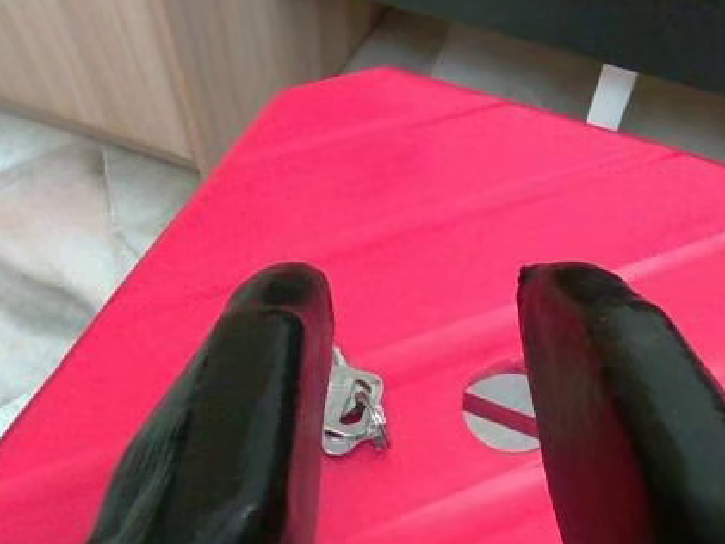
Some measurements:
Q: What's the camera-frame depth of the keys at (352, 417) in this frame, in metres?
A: It's about 0.196 m away.
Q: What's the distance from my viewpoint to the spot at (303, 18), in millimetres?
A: 832 mm.
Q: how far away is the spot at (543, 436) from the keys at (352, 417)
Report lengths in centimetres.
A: That's roughly 10.6 cm.
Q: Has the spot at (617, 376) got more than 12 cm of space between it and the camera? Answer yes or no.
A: No.
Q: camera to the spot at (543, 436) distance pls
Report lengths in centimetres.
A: 9.6 cm or so.
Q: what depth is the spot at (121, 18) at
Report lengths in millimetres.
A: I'd estimate 641 mm.
